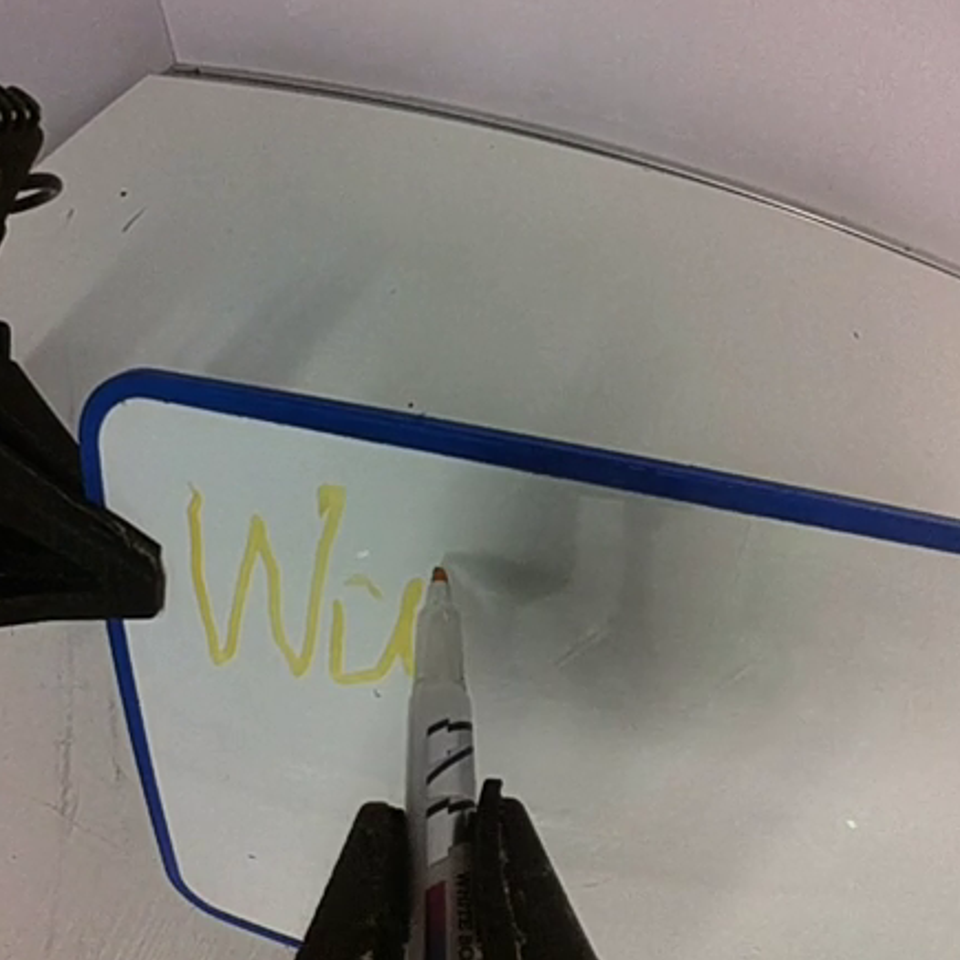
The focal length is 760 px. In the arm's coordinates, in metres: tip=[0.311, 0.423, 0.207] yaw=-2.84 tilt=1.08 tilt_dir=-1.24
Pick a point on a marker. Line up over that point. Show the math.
Marker: pixel (444, 952)
Going straight down, the gripper lands at: (474, 890)
Gap right in the image ≈ 0.000 m
Gap up in the image ≈ -0.016 m
Image right, in the arm's axes = (cos(yaw), sin(yaw)) = (cos(-2.84), sin(-2.84)) = (-0.955, -0.297)
Image up, in the arm's axes = (-sin(yaw), cos(yaw)) = (0.297, -0.955)
Move = gap right × image right + gap up × image up = 0.000 × (-0.955, -0.297) + (-0.016) × (0.297, -0.955) = (-0.005, 0.015) m
New position = tip + move = (0.311, 0.423) + (-0.005, 0.015) = (0.306, 0.438) m
Distance to move = √((-0.005)² + 0.015²) = 0.016 m
Lined up already (within 0.02 m)? 0.016 < 0.02, so yes
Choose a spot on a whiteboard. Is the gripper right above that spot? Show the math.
Whiteboard: pixel (749, 716)
Going straight down, the gripper lands at: (474, 890)
Gap right in the image ≈ 0.063 m
Gap up in the image ≈ 0.027 m
Image right, in the arm's axes = (cos(yaw), sin(yaw)) = (cos(-2.84), sin(-2.84)) = (-0.955, -0.297)
Image up, in the arm's axes = (-sin(yaw), cos(yaw)) = (0.297, -0.955)
Move = gap right × image right + gap up × image up = 0.063 × (-0.955, -0.297) + 0.027 × (0.297, -0.955) = (-0.052, -0.044) m
New position = tip + move = (0.311, 0.423) + (-0.052, -0.044) = (0.259, 0.379) m
Distance to move = √((-0.052)² + (-0.044)²) = 0.068 m
Lined up (within 0.02 m)? 0.068 ≥ 0.02, so no
